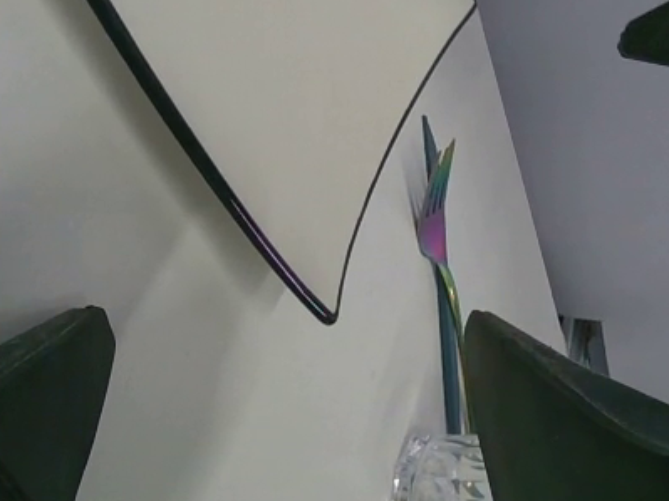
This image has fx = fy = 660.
1. For the spot at pixel (x=453, y=304) and the spot at pixel (x=284, y=481), whose distance to the camera is larger?
spot at pixel (x=453, y=304)
2. What's the camera-distance offset of the spot at pixel (x=191, y=84) beyond the spot at pixel (x=5, y=228)? Report lengths in mm.
42
3. Please report the distance between the lens and the spot at pixel (x=426, y=300). Report lengths in mm.
329
4. how far between the spot at pixel (x=451, y=498) and the spot at pixel (x=463, y=488)
Report lengths in mm.
7
5. How far off is the spot at pixel (x=463, y=488) from whoever took this picture? Report lengths in mm.
281
